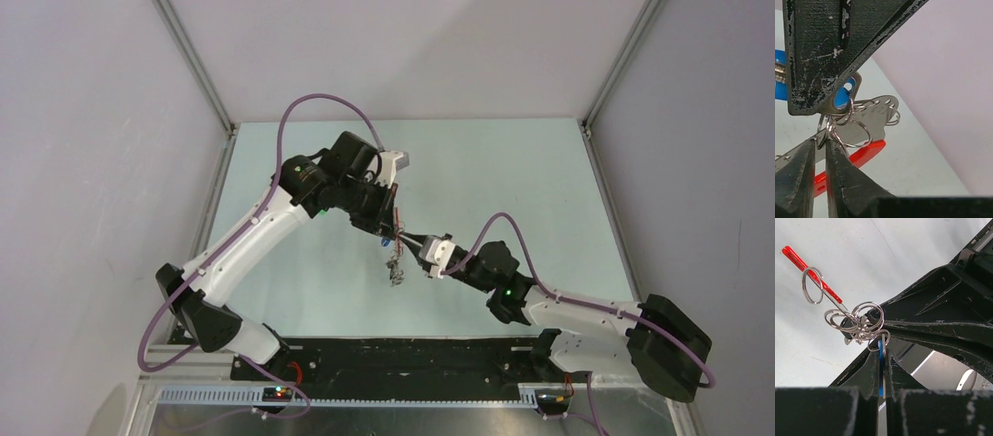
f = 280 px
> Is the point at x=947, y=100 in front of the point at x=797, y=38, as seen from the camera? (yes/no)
no
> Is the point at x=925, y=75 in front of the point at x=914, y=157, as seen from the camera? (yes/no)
no
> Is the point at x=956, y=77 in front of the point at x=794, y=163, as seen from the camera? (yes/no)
no
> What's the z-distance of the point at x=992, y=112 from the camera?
66.1 cm
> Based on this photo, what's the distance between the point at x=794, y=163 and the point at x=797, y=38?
4.8 cm
